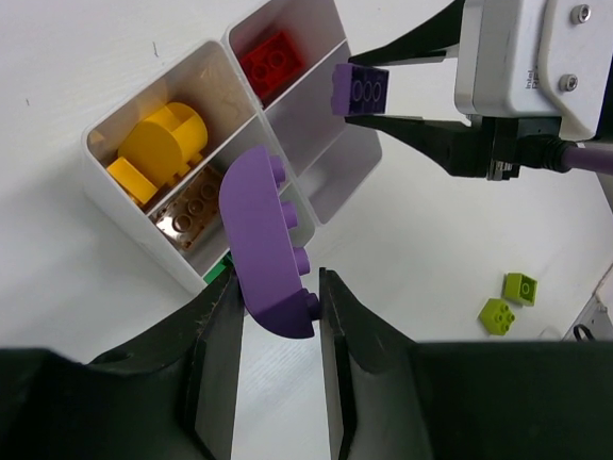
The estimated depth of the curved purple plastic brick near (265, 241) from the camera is twelve centimetres.
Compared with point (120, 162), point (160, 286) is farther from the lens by six centimetres.
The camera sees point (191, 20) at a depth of thirty-six centimetres.
